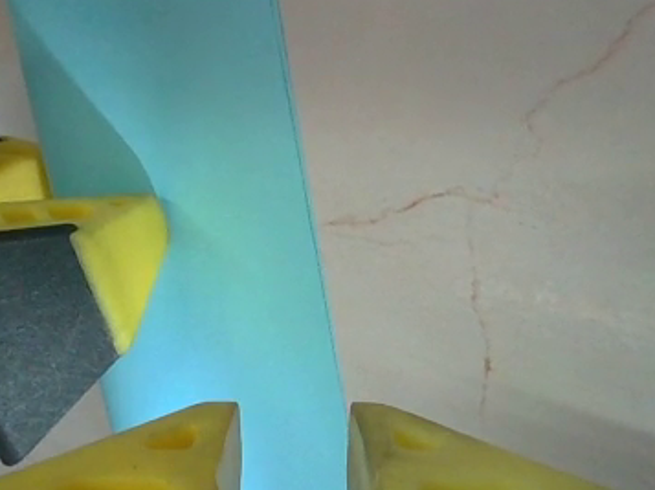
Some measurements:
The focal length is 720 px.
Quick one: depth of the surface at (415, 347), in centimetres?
15.7 cm
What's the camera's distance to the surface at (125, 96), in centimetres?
19.9 cm
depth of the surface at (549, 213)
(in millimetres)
125 mm
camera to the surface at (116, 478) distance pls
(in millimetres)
73 mm
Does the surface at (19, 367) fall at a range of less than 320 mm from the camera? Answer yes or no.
Yes
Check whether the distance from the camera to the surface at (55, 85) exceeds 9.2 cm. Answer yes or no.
Yes
